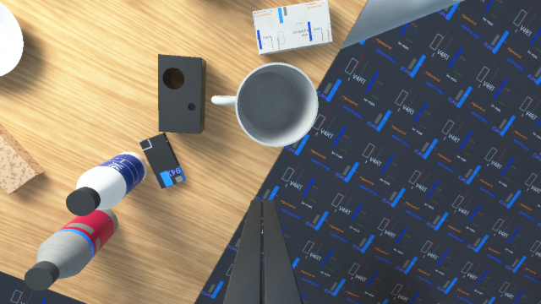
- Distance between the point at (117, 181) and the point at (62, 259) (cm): 11.4 cm
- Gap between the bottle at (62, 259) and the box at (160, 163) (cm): 9.0 cm
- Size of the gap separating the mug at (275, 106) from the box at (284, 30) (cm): 2.2 cm
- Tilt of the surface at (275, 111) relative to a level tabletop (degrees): 0°
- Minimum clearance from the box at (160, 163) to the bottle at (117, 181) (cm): 0.8 cm
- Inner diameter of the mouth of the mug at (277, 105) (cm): 9.3 cm
